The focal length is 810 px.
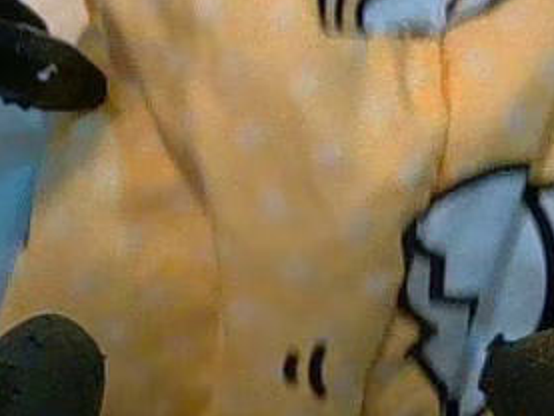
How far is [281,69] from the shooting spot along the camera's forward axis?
0.979 ft

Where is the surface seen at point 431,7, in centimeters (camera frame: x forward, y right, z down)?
(35.0, 6.3, -8.2)

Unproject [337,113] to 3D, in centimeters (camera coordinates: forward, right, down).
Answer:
(29.6, 2.1, -3.3)

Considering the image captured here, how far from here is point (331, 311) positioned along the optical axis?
0.998ft

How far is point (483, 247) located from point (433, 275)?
2.2 cm

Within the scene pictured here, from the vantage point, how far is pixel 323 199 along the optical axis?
0.967 feet

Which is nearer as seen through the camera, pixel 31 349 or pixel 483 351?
pixel 31 349

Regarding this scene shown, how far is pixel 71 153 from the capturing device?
13.74 inches

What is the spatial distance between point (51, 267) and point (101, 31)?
0.103 meters

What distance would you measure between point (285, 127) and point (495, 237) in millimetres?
91

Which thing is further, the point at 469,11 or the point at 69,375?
the point at 469,11

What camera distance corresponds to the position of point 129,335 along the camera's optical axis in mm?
349

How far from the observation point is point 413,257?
304 millimetres

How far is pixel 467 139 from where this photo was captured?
301 mm

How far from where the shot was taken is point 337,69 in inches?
11.83

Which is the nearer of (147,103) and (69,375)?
(69,375)

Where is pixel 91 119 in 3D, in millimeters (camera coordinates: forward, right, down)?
(352, -80, -38)

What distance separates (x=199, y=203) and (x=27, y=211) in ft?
0.279

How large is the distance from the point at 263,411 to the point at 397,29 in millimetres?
161

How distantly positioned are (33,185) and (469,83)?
19.0 centimetres

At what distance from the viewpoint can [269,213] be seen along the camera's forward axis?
30.1 cm
